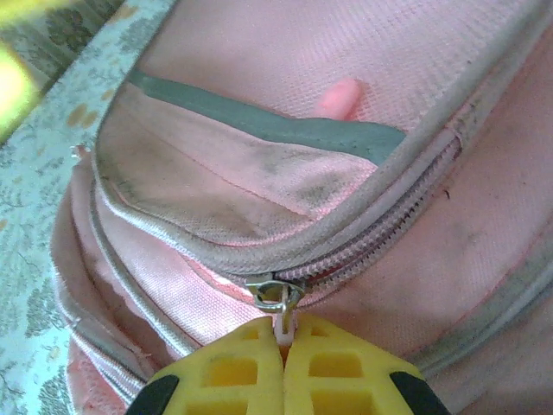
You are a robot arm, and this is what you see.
Estimate depth: the surface at (225, 350). (in mm)

73 mm

How far back from the lens is the surface at (356, 207) in mm?

77 mm

Which one is farther, camera-wise: the surface at (104, 398) or the surface at (128, 50)?

the surface at (128, 50)

Of the surface at (347, 188) and the surface at (92, 57), which sits deeper in the scene?

the surface at (92, 57)

How far back from the lens is the surface at (53, 34) in mm?

564 mm

If you measured straight from the surface at (347, 188) to the surface at (92, 57) with a ruler, what would you get in mm?

568 mm

